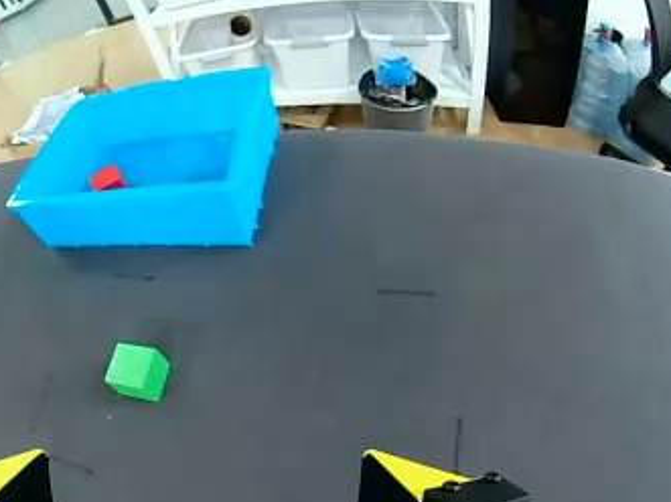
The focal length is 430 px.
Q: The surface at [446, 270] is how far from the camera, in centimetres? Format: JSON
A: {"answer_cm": 31.0}
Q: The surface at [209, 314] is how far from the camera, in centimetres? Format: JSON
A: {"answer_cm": 29.8}
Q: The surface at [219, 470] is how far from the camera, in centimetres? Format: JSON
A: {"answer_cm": 22.9}
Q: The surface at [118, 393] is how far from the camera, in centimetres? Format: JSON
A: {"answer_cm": 26.1}
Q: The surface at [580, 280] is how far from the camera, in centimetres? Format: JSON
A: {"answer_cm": 29.8}
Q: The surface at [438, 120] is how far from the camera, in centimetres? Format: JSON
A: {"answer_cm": 155.5}
